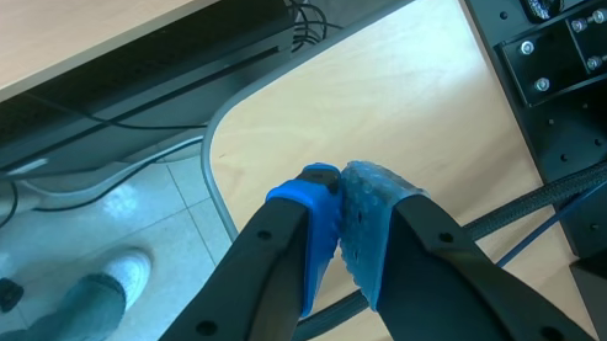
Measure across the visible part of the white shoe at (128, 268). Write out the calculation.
Real size ≈ 9.9 cm
Edges: (118, 252), (141, 290)
Size in the image = √((141 − 118)² + (290 − 252)²) = 44 px
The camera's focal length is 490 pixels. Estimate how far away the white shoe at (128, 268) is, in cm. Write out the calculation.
Depth = focal length × real size / size in the image = 490 × 9.9 / 44 = 110.2 cm
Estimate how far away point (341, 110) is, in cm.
37.6
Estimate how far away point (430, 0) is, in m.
0.38
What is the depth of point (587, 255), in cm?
37.9
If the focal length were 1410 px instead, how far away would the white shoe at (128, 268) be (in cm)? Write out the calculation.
Depth = focal length × real size / size in the image = 1410 × 9.9 / 44 = 317.2 cm
